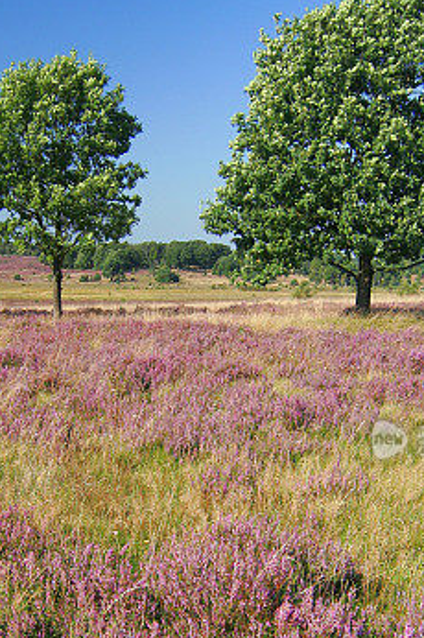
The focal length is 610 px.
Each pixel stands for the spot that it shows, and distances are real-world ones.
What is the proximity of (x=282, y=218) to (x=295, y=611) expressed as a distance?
19834 mm

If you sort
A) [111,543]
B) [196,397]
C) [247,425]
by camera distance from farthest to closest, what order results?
1. [196,397]
2. [247,425]
3. [111,543]

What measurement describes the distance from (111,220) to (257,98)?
898cm

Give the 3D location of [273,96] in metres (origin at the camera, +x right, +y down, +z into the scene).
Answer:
(1.91, -6.96, 21.89)

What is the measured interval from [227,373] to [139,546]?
5.32m

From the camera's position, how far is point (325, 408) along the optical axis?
6.85 metres

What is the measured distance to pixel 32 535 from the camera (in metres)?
3.28

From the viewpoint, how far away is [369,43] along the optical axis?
21600mm

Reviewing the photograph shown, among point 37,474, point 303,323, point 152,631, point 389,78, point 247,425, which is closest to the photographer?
point 152,631

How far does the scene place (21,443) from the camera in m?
5.35

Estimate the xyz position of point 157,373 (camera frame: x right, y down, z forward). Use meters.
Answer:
(-0.78, 0.81, 8.45)

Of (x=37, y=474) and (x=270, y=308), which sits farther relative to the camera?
(x=270, y=308)

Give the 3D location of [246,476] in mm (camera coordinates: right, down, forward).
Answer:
(263, 1259, 4657)

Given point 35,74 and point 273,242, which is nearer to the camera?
point 273,242

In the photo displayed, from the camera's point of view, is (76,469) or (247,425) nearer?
(76,469)

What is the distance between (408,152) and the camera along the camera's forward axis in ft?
67.2

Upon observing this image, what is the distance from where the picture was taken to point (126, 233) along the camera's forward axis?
95.5 ft

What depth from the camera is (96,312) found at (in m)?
26.0

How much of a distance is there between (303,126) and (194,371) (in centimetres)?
1495

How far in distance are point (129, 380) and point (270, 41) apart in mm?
18843

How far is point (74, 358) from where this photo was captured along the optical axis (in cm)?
947

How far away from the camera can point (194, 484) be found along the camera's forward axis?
14.7 feet

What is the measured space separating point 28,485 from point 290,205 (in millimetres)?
18873
